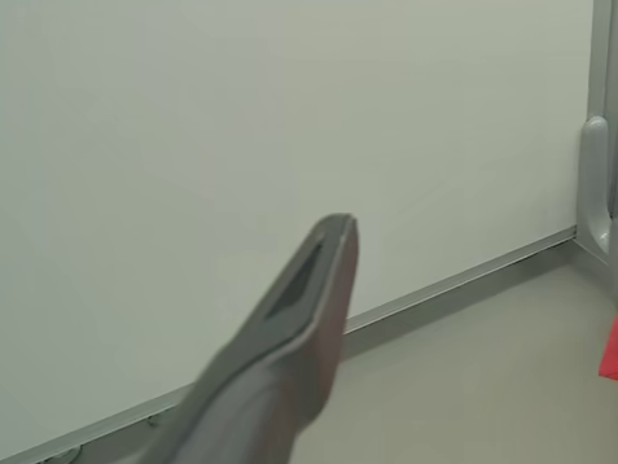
Question: Need depth of point (189, 75) from the camera. Measure in m. Round it.
Answer: 0.60

Question: Depth reading at point (148, 106)? Measure in m. Round it.
Answer: 0.60

Question: Is point (307, 99) nearer than 0.84 meters to the camera or not? Reply YES or NO.
Answer: YES

Question: Please give distance of point (80, 83) from point (213, 176). Measure in m. Round it.
Answer: 0.14

